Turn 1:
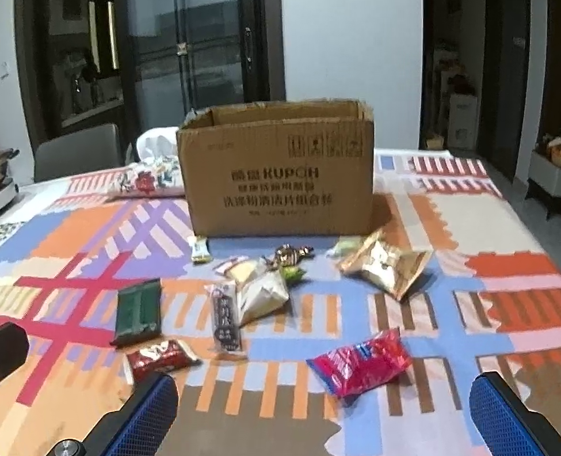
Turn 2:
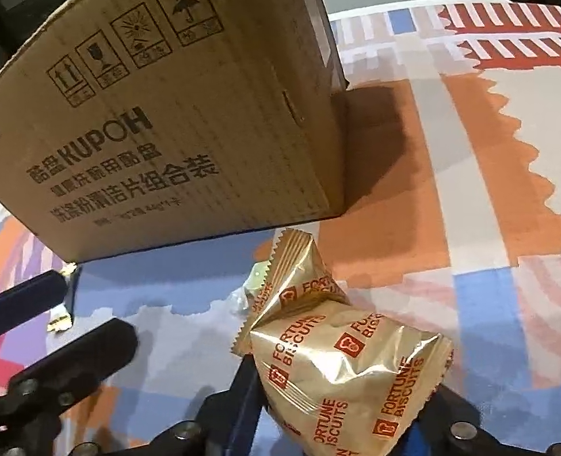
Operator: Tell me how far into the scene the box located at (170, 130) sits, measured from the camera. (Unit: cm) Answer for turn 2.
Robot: 14.6
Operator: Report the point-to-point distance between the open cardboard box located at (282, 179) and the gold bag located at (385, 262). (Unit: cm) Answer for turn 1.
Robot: 15.8
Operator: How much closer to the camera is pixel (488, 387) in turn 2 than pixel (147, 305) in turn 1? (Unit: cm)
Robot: 24.5
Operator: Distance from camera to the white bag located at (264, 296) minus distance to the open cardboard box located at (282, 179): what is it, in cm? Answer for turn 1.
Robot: -10.4
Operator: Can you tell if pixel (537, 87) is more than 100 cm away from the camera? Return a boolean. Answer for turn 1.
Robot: True
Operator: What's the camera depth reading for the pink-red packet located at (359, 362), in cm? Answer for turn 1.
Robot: 23.8
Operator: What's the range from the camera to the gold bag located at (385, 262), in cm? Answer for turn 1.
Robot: 33.8
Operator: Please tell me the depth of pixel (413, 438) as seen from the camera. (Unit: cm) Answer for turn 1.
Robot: 19.6
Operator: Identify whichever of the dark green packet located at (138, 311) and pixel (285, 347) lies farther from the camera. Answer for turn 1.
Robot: dark green packet located at (138, 311)
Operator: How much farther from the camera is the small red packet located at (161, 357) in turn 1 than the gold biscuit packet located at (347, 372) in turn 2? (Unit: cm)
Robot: 18.6
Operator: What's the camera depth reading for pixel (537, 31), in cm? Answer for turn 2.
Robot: 25.8
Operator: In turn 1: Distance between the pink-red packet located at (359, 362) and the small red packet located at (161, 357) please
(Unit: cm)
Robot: 16.1
